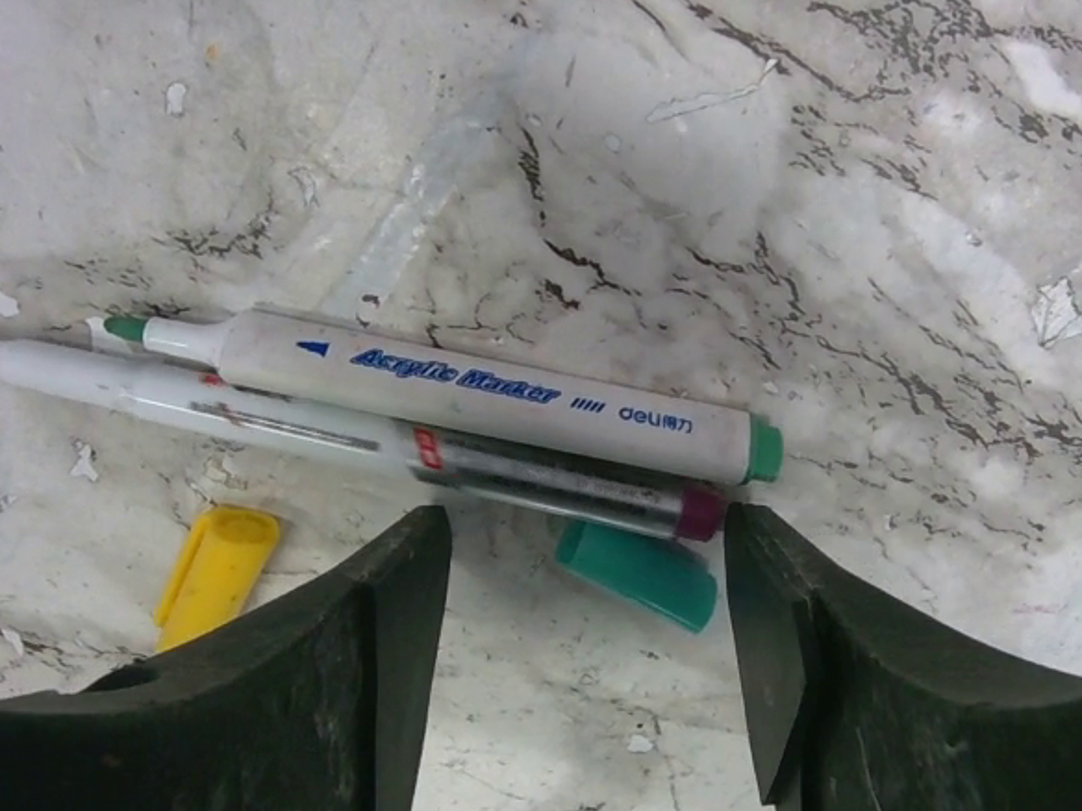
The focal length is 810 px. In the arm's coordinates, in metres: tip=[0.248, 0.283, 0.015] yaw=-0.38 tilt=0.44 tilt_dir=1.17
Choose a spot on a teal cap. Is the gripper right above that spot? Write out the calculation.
Teal cap: at (634, 563)
Going straight down, the gripper lands at: (589, 519)
Error right in the picture ≈ 0.008 m
Error up in the picture ≈ -0.007 m
Picture right, in the arm's axes = (cos(yaw), sin(yaw)) = (cos(-0.38), sin(-0.38)) = (0.929, -0.371)
Picture up, in the arm's axes = (-sin(yaw), cos(yaw)) = (0.371, 0.929)
Move = error right × picture right + error up × picture up = 0.008 × (0.929, -0.371) + (-0.007) × (0.371, 0.929) = (0.005, -0.009) m
Target = tip + move = (0.248, 0.283) + (0.005, -0.009) = (0.253, 0.274) m
Length of the move = √(0.005² + (-0.009)²) = 0.010 m
Lined up (within 0.02 m)? 0.010 < 0.02, so yes
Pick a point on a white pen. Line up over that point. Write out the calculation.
White pen: at (645, 502)
Going straight down, the gripper lands at: (589, 519)
Error right in the picture ≈ 0.010 m
Error up in the picture ≈ 0.007 m
Picture right, in the arm's axes = (cos(yaw), sin(yaw)) = (cos(-0.38), sin(-0.38)) = (0.929, -0.371)
Picture up, in the arm's axes = (-sin(yaw), cos(yaw)) = (0.371, 0.929)
Move = error right × picture right + error up × picture up = 0.010 × (0.929, -0.371) + 0.007 × (0.371, 0.929) = (0.012, 0.003) m
Target = tip + move = (0.248, 0.283) + (0.012, 0.003) = (0.260, 0.286) m
Length of the move = √(0.012² + 0.003²) = 0.012 m
Lined up already (within 0.02 m)? 0.012 < 0.02, so yes
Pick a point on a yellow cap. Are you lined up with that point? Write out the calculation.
Yellow cap: at (230, 543)
Going straight down, the gripper lands at: (589, 519)
Error right in the picture ≈ -0.063 m
Error up in the picture ≈ -0.001 m
Picture right, in the arm's axes = (cos(yaw), sin(yaw)) = (cos(-0.38), sin(-0.38)) = (0.929, -0.371)
Picture up, in the arm's axes = (-sin(yaw), cos(yaw)) = (0.371, 0.929)
Move = error right × picture right + error up × picture up = -0.063 × (0.929, -0.371) + (-0.001) × (0.371, 0.929) = (-0.059, 0.022) m
Target = tip + move = (0.248, 0.283) + (-0.059, 0.022) = (0.189, 0.305) m
Length of the move = √((-0.059)² + 0.022²) = 0.063 m
Lined up (within 0.02 m)? 0.063 ≥ 0.02, so no
